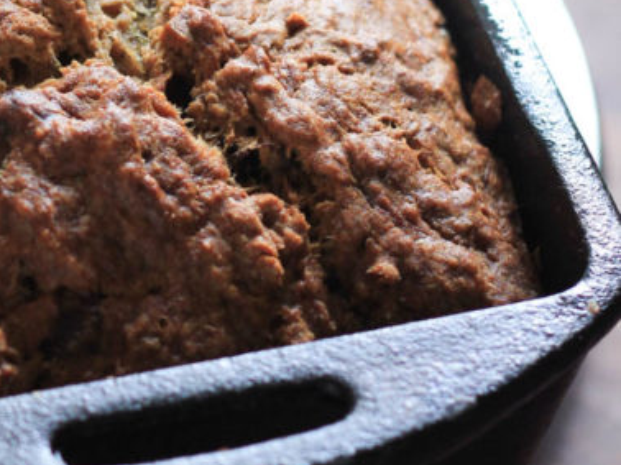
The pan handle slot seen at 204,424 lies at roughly 0.379 m from the camera.
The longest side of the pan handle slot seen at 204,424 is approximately 0.043 m.
